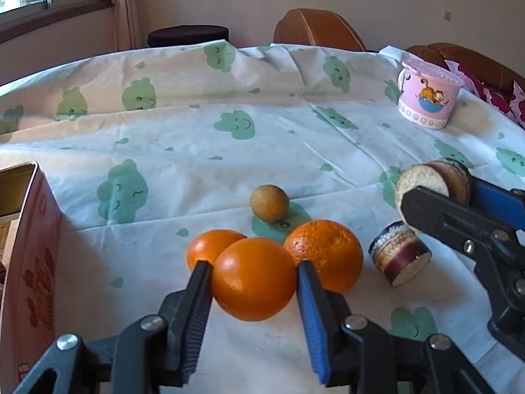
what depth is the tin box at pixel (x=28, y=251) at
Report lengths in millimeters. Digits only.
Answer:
119
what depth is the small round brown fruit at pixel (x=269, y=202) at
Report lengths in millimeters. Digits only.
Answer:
188
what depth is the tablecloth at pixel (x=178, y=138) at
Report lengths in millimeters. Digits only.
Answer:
277
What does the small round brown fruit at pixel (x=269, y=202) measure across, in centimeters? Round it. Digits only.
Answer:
3
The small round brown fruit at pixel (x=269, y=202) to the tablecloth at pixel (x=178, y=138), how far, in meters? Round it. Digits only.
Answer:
0.14
